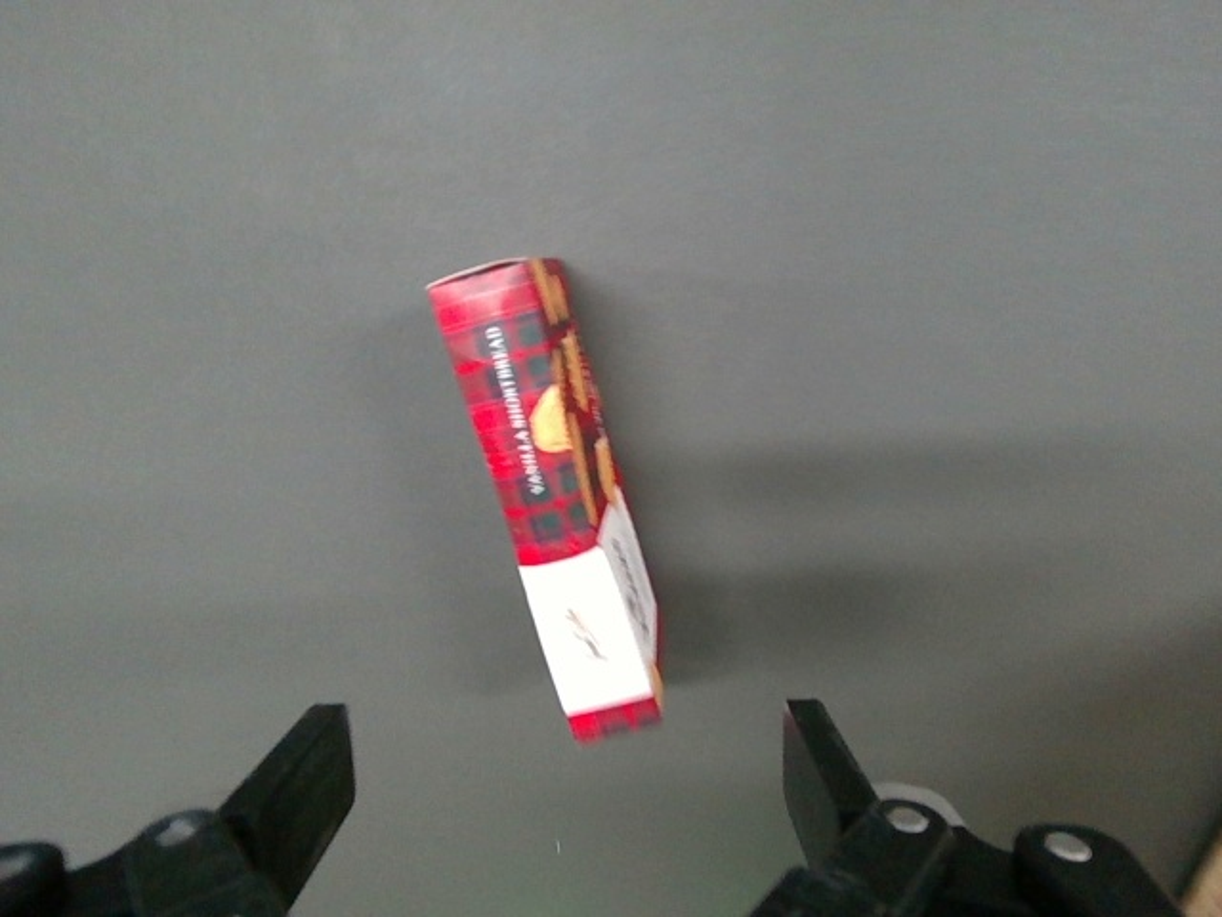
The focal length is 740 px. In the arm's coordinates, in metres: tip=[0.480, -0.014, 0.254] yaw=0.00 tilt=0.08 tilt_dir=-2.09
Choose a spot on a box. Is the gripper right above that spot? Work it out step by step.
Box: pixel (506, 319)
Spot straight below the gripper: (604, 485)
Gap right in the picture ≈ -0.036 m
Gap up in the picture ≈ 0.078 m
Picture right, in the arm's axes = (cos(yaw), sin(yaw)) = (cos(0.00), sin(0.00)) = (1.000, 0.000)
Picture up, in the arm's axes = (-sin(yaw), cos(yaw)) = (0.000, 1.000)
Move = gap right × picture right + gap up × picture up = -0.036 × (1.000, 0.000) + 0.078 × (0.000, 1.000) = (-0.036, 0.078) m
Target = tip + move = (0.480, -0.014) + (-0.036, 0.078) = (0.444, 0.064) m
Length of the move = √((-0.036)² + 0.078²) = 0.086 m
Lined up (within 0.02 m)? 0.086 ≥ 0.02, so no
